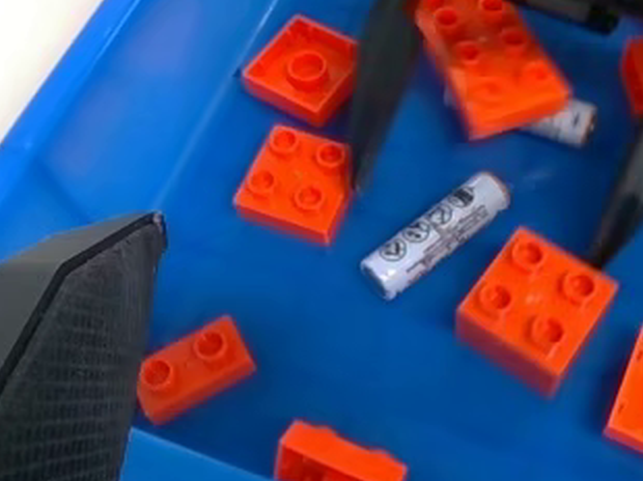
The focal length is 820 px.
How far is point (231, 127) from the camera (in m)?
0.261
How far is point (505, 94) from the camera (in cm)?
24.0
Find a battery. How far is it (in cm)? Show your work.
Pixel: (432, 235)
Edges: (376, 280), (503, 183)
Size in pixels = sqrt((503 - 376)^2 + (280 - 183)^2) = 160 px
Real size: about 4.5 cm
Depth = focal length * real size / size in pixels = 820 * 4.5 / 160 = 23.1 cm
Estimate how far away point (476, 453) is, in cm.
20.2
